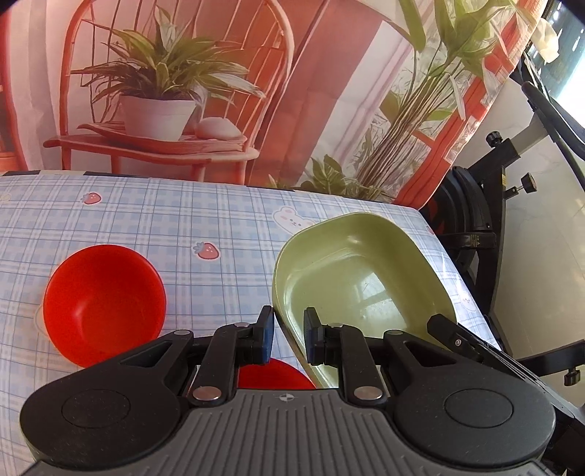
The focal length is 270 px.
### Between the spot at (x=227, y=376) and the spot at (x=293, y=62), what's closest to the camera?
spot at (x=227, y=376)

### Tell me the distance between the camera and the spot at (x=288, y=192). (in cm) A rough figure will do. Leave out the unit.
41

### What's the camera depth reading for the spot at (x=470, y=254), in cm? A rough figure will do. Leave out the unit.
71

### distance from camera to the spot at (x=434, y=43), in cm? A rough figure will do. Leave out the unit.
36

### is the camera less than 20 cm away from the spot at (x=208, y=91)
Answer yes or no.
No.

